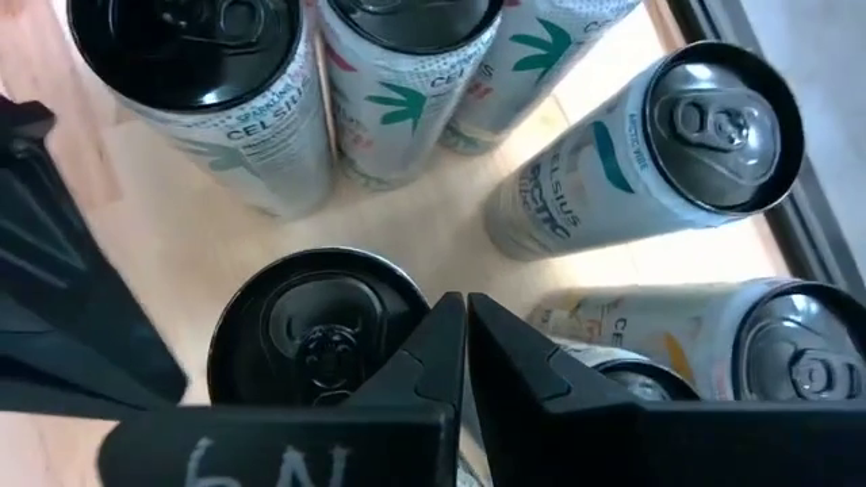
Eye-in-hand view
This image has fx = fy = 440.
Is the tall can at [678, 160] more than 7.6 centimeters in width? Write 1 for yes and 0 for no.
0
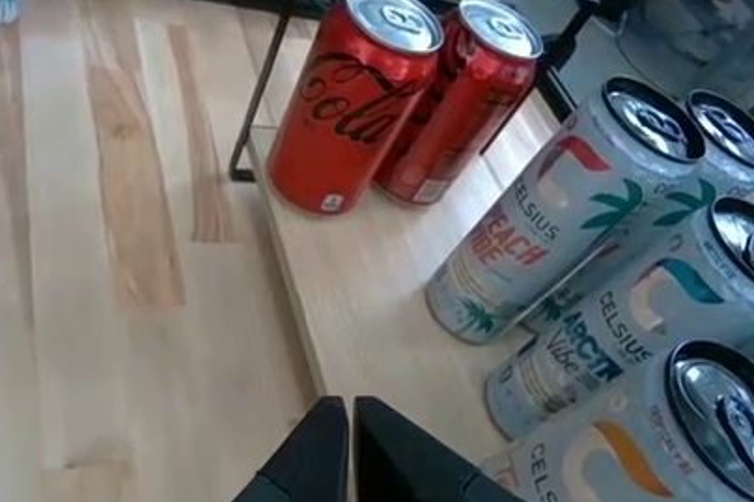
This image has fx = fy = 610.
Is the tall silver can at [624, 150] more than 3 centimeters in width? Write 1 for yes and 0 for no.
1
